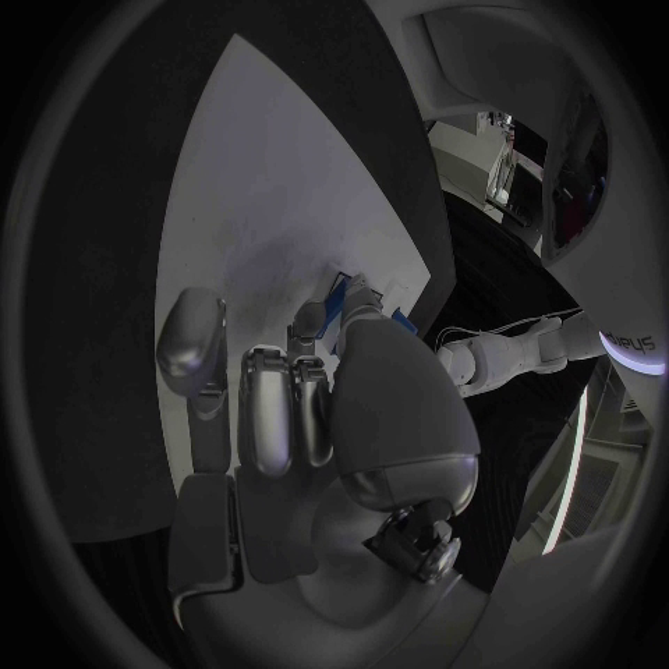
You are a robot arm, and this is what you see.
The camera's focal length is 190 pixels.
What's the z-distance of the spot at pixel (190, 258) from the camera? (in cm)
Around 8.0 cm.

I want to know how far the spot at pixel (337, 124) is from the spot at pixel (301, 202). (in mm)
Around 49 mm.

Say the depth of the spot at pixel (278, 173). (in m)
Around 0.088 m.

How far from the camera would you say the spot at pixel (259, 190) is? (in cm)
Around 8.7 cm.

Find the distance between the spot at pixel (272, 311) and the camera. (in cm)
Around 13.8 cm.

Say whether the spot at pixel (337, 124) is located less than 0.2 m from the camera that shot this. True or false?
True.

